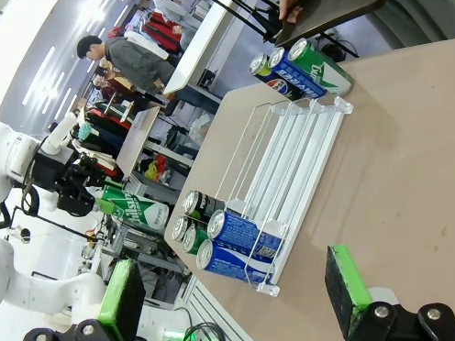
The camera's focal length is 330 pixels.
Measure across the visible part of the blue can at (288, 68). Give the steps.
Actual size ≈ 13.8 cm
Edges: (271, 53), (318, 97)
Apparent size = √((318 − 271)² + (97 − 53)²) = 64 px
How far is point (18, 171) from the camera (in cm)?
48.9
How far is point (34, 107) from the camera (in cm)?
376.4
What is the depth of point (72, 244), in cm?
262.2
